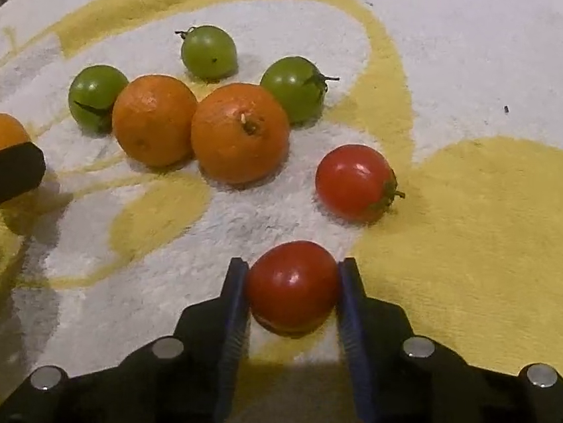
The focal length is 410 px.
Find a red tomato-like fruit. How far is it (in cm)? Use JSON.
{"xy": [292, 287], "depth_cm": 10.9}
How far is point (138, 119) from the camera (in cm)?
15.7
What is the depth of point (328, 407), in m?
0.11
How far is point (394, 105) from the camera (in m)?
0.18
